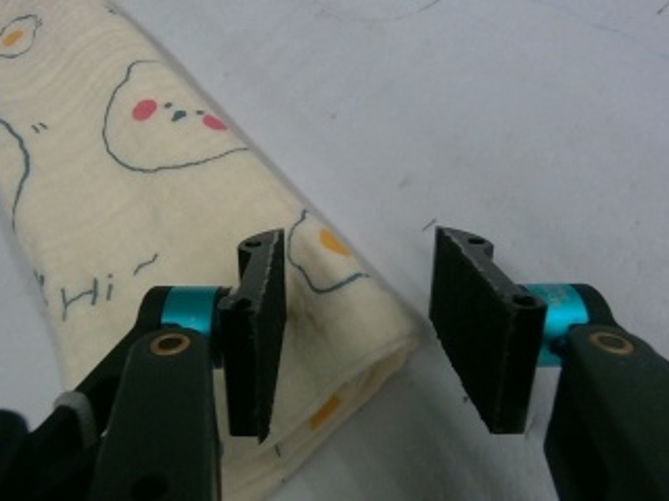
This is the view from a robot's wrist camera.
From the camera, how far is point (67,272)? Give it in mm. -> 121 mm
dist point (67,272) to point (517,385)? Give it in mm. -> 114 mm
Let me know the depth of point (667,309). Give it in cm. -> 9.6 cm
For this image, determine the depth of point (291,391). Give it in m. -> 0.090 m
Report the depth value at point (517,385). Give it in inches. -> 2.7 in
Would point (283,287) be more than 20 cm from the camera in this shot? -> no
